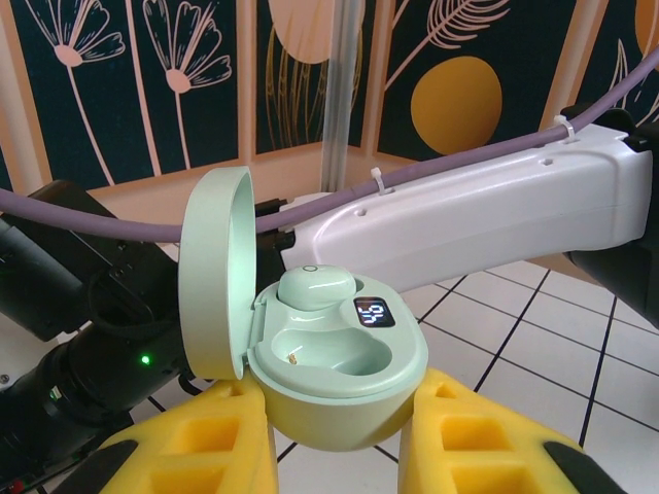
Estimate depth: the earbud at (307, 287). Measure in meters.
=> ~0.105 m.
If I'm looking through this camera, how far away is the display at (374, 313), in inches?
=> ~3.9 in.
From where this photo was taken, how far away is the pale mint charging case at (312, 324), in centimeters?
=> ~9.7 cm.
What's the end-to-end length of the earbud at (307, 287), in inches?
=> ~0.8 in.
